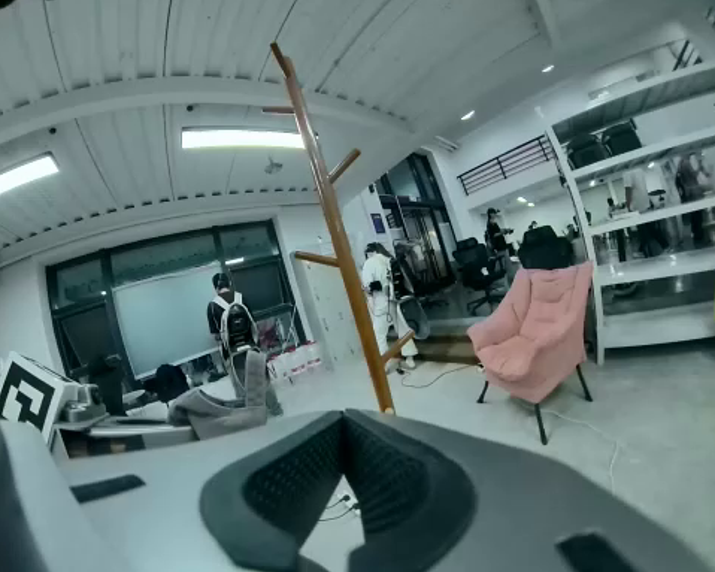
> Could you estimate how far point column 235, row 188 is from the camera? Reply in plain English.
Point column 235, row 188 has a depth from the camera of 102.3 inches.
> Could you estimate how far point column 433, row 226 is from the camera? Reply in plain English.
Point column 433, row 226 has a depth from the camera of 215.7 inches.
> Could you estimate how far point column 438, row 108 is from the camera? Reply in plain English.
Point column 438, row 108 has a depth from the camera of 81.2 inches.
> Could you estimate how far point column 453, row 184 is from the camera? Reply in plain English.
Point column 453, row 184 has a depth from the camera of 232.8 inches.
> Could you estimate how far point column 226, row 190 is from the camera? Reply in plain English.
Point column 226, row 190 has a depth from the camera of 99.9 inches.
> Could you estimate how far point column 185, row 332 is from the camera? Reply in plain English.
Point column 185, row 332 has a depth from the camera of 94.5 inches.
